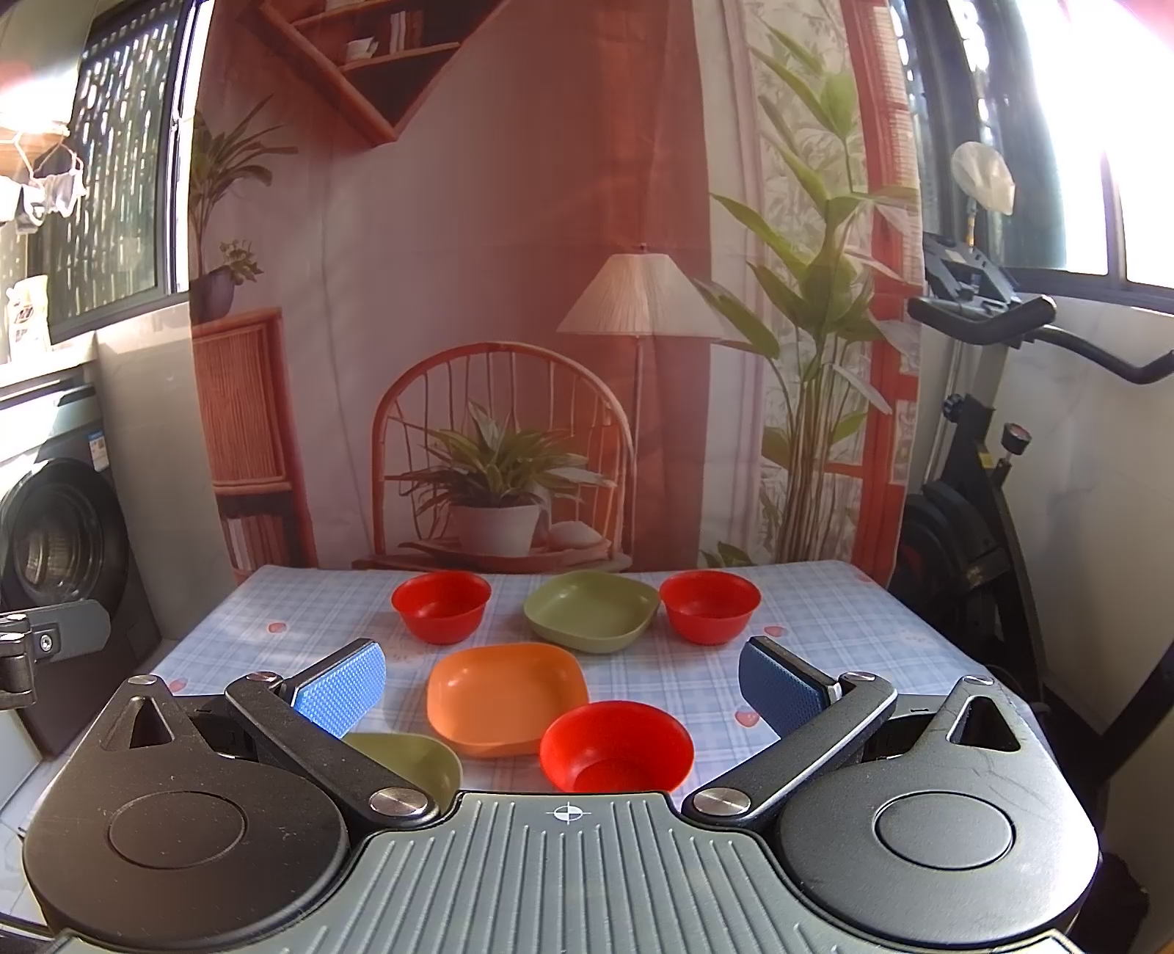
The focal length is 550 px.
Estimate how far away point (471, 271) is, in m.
0.747
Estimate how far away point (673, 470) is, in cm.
86.8
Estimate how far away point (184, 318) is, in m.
1.094
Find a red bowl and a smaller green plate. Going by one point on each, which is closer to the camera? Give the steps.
Red bowl: pixel (706, 621), depth ≈ 56.9 cm
Smaller green plate: pixel (588, 610), depth ≈ 68.7 cm
Comparison: 56.9 < 68.7
Closer: red bowl
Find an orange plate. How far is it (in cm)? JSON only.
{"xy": [495, 700], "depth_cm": 52.2}
